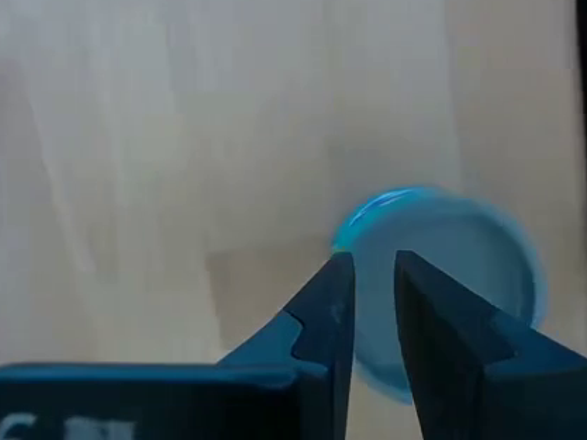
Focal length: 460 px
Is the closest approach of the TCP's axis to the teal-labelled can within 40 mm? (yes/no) Yes.
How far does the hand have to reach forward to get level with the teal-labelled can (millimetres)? Estimated 45 mm.
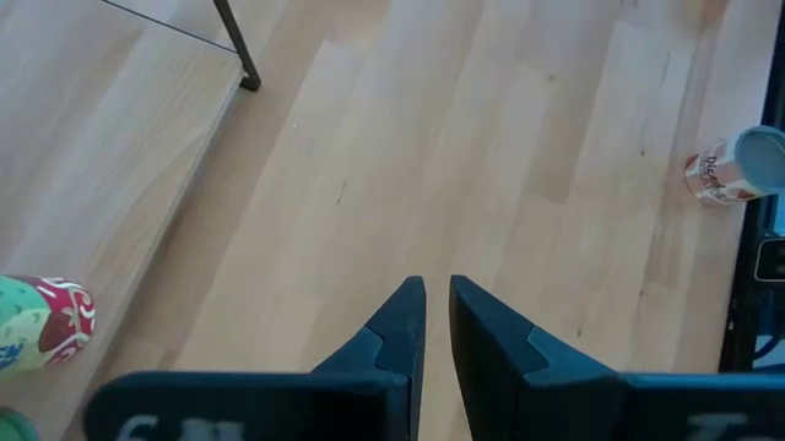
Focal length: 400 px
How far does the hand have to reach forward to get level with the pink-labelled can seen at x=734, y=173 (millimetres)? Estimated 259 mm.
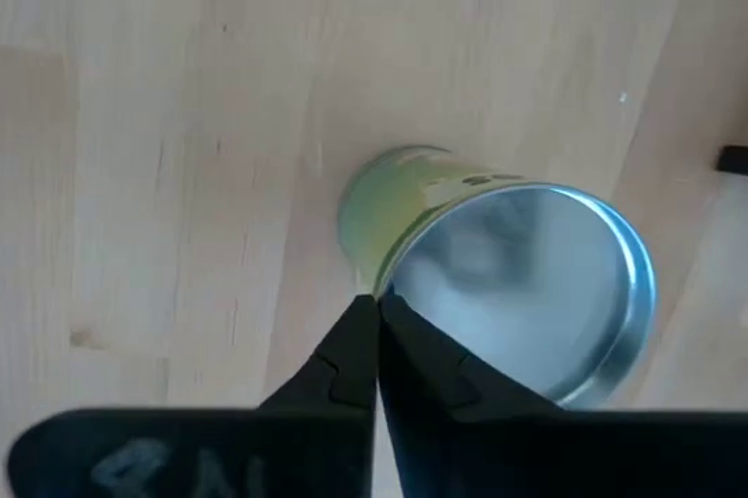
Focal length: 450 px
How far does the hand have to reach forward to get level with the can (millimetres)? Estimated 31 mm.
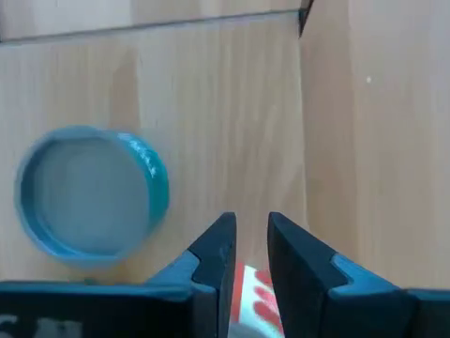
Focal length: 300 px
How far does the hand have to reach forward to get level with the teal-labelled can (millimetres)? Estimated 46 mm.
